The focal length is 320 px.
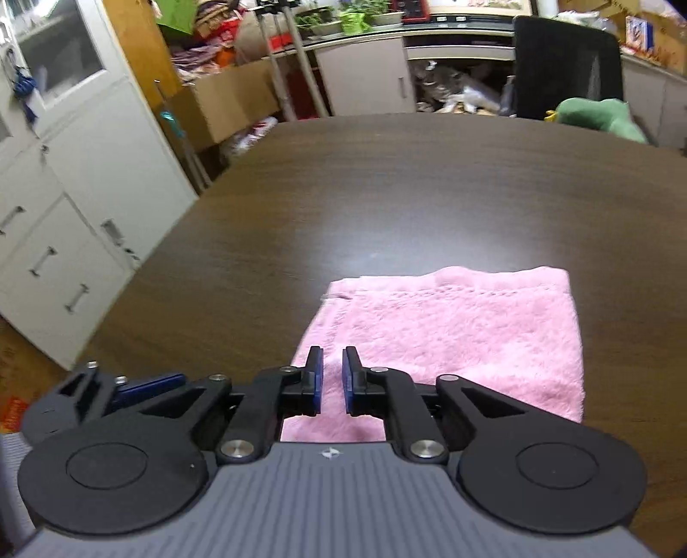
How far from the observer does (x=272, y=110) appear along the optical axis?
1488mm

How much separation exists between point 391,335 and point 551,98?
117.8 centimetres

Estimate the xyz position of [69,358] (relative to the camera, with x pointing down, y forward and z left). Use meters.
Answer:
(0.251, 0.735, 0.838)

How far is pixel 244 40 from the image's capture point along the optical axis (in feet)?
4.334

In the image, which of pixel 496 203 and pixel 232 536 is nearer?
pixel 232 536

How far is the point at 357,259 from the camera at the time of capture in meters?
0.259

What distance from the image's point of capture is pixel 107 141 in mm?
757

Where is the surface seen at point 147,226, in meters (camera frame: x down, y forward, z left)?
(-0.186, 0.970, 0.648)

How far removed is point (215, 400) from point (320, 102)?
134.1 cm

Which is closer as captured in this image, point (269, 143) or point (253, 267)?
point (253, 267)

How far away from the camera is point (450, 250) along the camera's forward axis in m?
0.240

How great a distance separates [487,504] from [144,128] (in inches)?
47.49

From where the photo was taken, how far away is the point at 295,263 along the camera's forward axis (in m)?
0.273

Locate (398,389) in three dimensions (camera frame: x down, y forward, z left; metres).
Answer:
(0.031, 0.084, -0.018)

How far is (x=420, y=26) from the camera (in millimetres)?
1036

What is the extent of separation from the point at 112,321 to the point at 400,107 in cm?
138.7

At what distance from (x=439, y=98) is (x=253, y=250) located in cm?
130.5

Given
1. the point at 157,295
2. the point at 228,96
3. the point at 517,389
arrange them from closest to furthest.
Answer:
1. the point at 517,389
2. the point at 157,295
3. the point at 228,96

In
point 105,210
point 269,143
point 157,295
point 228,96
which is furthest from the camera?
point 228,96

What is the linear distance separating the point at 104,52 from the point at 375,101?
1.142 metres

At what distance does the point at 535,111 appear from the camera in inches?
33.57

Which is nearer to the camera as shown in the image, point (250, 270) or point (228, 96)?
point (250, 270)

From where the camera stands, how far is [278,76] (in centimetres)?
115.0
